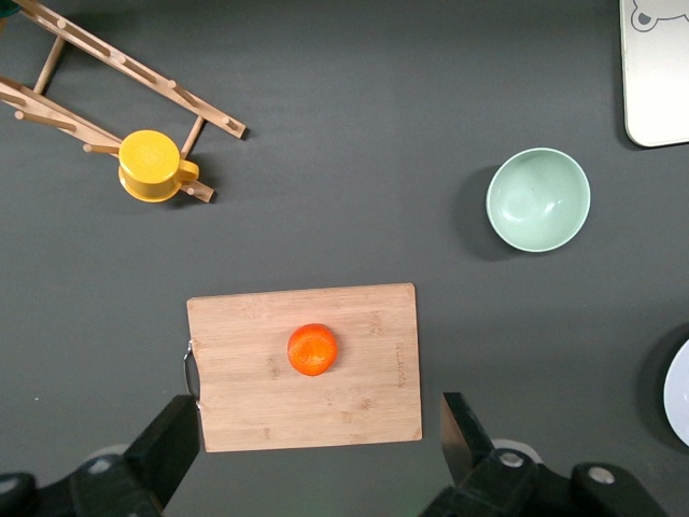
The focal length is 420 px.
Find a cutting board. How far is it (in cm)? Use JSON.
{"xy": [256, 403], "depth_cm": 62.9}
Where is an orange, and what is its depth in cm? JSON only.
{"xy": [312, 345], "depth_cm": 56.3}
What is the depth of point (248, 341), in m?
0.62
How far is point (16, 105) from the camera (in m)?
0.50
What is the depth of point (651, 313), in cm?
61.2
